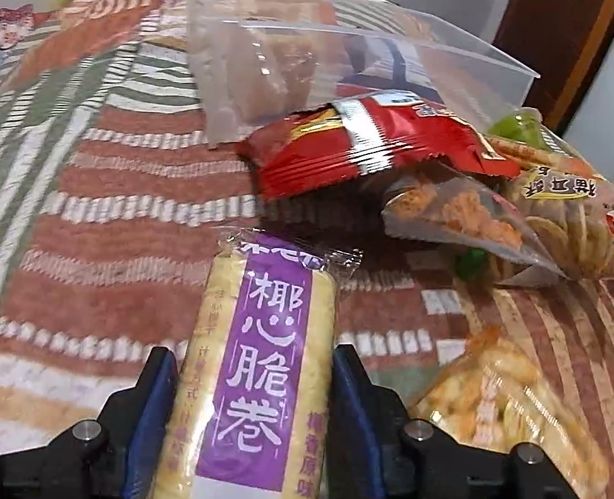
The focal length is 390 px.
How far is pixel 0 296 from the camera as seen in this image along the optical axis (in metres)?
0.123

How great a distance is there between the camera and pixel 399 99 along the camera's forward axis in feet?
0.512

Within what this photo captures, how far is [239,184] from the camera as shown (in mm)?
196

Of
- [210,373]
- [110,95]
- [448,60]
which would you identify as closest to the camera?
[210,373]

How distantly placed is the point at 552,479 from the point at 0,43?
1074mm

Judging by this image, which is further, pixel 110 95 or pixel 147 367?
pixel 110 95

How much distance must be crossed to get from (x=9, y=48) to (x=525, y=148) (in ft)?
3.273

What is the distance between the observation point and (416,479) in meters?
0.068

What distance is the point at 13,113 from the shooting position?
0.734 feet

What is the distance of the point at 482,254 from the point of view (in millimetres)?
166

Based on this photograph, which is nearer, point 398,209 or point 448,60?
point 398,209

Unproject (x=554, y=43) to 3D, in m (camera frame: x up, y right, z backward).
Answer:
(1.102, 1.385, -1.574)

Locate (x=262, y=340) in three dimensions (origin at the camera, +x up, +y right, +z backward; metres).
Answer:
(-0.025, -0.012, -0.105)

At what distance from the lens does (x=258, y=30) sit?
6.88 inches

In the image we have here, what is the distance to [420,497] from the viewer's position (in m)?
0.060

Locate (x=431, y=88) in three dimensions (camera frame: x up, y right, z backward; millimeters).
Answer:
(107, 87, -238)

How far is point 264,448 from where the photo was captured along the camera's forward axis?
8.7 cm

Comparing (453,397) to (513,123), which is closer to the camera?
(453,397)

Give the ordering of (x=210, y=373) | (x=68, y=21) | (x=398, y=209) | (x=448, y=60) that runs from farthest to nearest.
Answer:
(x=68, y=21) → (x=448, y=60) → (x=398, y=209) → (x=210, y=373)

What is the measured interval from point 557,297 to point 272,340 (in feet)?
0.522

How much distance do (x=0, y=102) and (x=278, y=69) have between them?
11.44 inches

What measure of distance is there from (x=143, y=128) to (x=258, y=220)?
11.6 centimetres

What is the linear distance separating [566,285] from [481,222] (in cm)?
9.1
